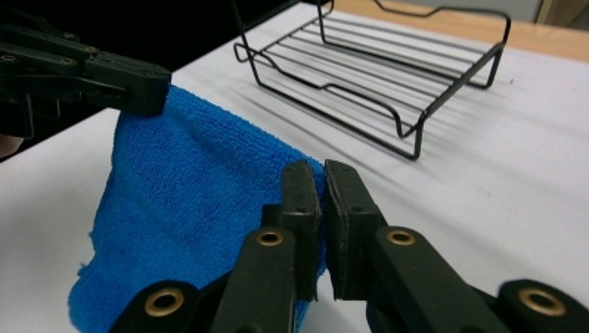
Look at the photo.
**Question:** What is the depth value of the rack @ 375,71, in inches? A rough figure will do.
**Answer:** 13 in.

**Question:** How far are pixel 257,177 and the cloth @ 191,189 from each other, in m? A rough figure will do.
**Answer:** 0.05 m.

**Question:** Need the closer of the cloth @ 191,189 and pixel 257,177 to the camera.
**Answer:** Pixel 257,177.

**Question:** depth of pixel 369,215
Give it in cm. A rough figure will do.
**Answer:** 7 cm.

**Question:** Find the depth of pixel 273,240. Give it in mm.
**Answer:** 68 mm.

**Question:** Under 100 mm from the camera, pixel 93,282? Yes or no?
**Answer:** No.

